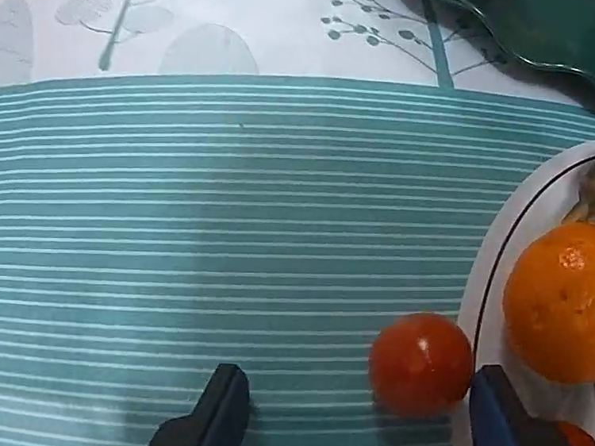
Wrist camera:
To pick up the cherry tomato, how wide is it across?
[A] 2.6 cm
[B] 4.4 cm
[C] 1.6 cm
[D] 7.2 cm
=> A
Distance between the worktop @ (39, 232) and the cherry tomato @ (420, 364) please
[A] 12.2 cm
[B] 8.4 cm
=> A
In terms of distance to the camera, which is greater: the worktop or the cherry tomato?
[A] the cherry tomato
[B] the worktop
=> B
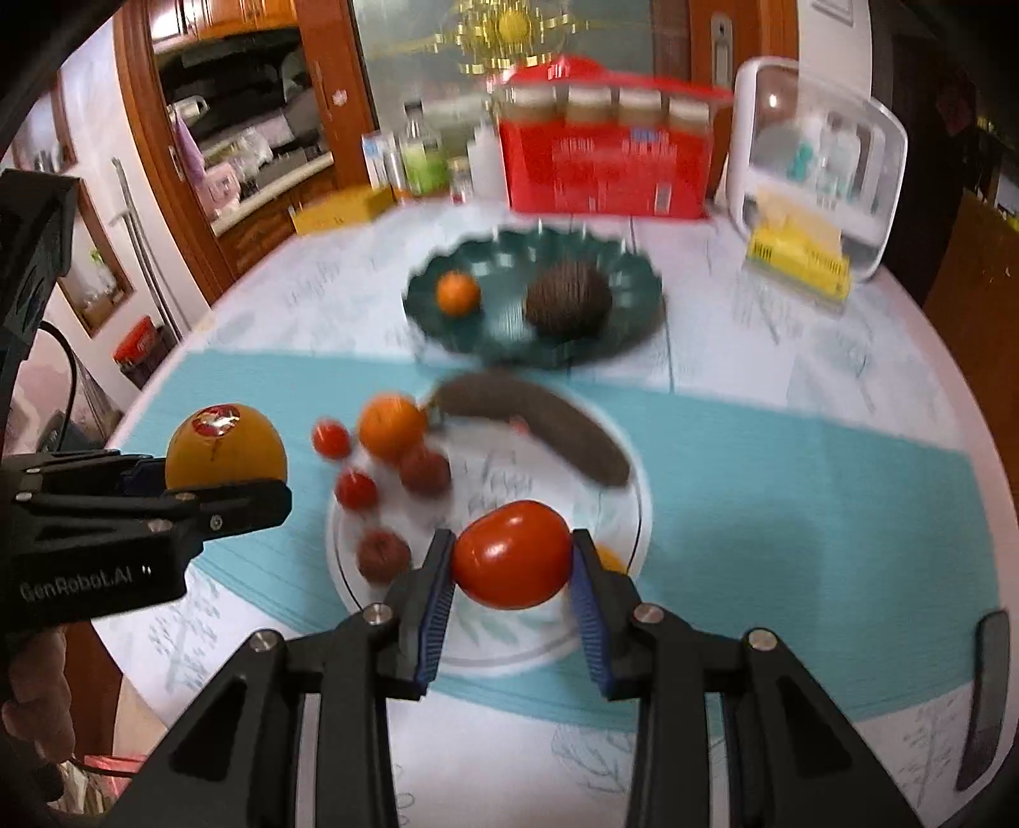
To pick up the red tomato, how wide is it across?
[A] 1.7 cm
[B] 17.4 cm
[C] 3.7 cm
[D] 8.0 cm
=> C
